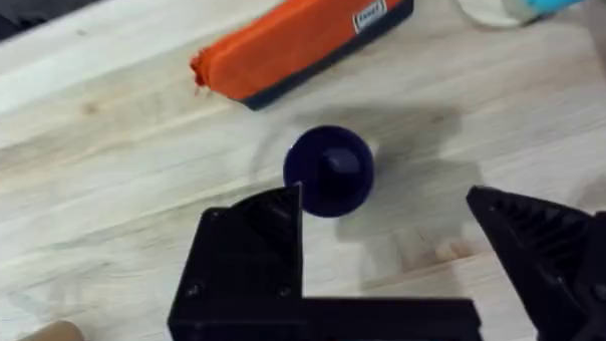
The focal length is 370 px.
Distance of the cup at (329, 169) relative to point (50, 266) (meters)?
~0.390 meters
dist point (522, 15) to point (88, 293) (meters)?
They're about 0.586 meters apart.
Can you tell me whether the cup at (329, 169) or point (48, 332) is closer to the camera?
Pretty sure it's the cup at (329, 169).
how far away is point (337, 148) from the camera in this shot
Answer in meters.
Looks like 0.340 meters.
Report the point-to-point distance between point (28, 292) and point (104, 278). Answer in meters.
Just about 0.114 meters.
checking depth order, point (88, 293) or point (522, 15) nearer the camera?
The closer one is point (522, 15).
